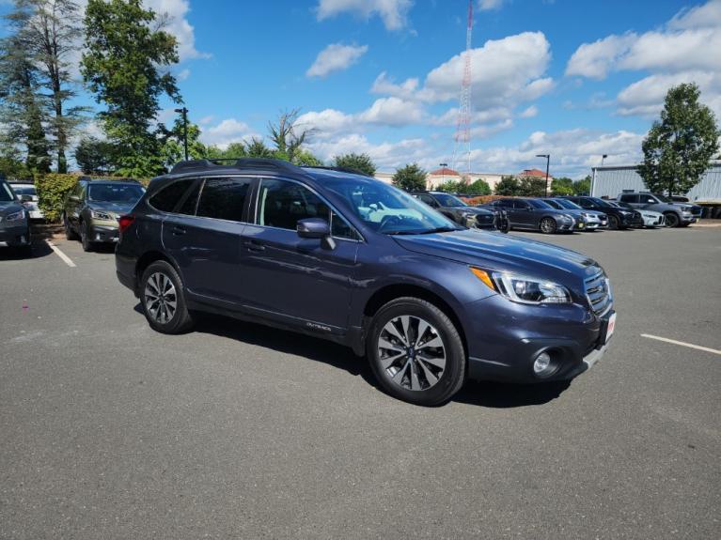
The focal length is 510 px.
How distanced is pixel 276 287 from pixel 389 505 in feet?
7.22

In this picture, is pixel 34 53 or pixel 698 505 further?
pixel 34 53

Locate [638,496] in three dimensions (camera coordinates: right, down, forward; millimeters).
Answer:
(1416, 1153, 2604)

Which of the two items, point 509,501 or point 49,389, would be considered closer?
point 509,501

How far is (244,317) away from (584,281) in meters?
2.82

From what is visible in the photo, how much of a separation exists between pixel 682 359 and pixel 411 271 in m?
3.09

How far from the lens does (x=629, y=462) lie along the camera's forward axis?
2934mm

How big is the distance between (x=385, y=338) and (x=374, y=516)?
1494 mm

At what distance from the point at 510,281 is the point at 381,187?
6.46 feet

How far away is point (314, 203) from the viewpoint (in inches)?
165

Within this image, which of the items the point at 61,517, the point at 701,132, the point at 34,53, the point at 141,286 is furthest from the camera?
the point at 701,132

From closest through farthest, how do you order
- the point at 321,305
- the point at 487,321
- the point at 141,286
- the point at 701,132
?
the point at 487,321 → the point at 321,305 → the point at 141,286 → the point at 701,132

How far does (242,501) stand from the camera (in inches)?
98.6

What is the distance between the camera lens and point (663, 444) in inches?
124

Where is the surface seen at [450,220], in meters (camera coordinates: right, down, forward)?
(0.89, -0.49, 5.02)

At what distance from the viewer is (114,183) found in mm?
12664

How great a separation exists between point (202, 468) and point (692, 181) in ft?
146

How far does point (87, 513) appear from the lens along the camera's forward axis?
240 cm

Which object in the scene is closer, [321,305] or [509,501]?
[509,501]

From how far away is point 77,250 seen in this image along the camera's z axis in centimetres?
1198

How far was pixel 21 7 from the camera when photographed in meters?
30.8

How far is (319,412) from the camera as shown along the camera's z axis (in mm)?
3525

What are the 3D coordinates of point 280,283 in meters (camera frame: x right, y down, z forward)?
(-0.66, 0.11, 4.24)
